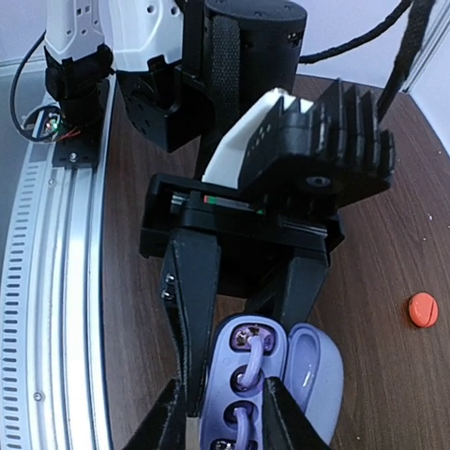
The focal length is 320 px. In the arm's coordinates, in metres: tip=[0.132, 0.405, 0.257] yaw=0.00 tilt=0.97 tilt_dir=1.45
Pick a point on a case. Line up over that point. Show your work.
Case: at (229, 375)
Spot straight below the gripper: (219, 393)
Offset right in the image ~ 0.004 m
Offset up in the image ~ 0.007 m
Image right, in the arm's axes = (cos(yaw), sin(yaw)) = (cos(0.00), sin(0.00)) = (1.000, 0.000)
Image up, in the arm's axes = (-sin(yaw), cos(yaw)) = (0.000, 1.000)
Move = offset right * image right + offset up * image up = 0.004 * (1.000, 0.000) + 0.007 * (0.000, 1.000) = (0.004, 0.007) m
Goal = tip + move = (0.132, 0.405) + (0.004, 0.007) = (0.136, 0.412) m
Length of the move = sqrt(0.004**2 + 0.007**2) = 0.008 m
Lined up before moving (within 0.02 m)? 0.008 < 0.02, so yes
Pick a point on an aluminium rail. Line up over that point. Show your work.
Aluminium rail: at (55, 281)
Spot straight below the gripper: (219, 393)
Offset right in the image ~ -0.158 m
Offset up in the image ~ 0.117 m
Image right, in the arm's axes = (cos(yaw), sin(yaw)) = (cos(0.00), sin(0.00)) = (1.000, 0.000)
Image up, in the arm's axes = (-sin(yaw), cos(yaw)) = (0.000, 1.000)
Move = offset right * image right + offset up * image up = -0.158 * (1.000, 0.000) + 0.117 * (0.000, 1.000) = (-0.158, 0.117) m
Goal = tip + move = (0.132, 0.405) + (-0.158, 0.117) = (-0.026, 0.522) m
Length of the move = sqrt((-0.158)**2 + 0.117**2) = 0.197 m
Lined up before moving (within 0.02 m)? 0.197 >= 0.02, so no
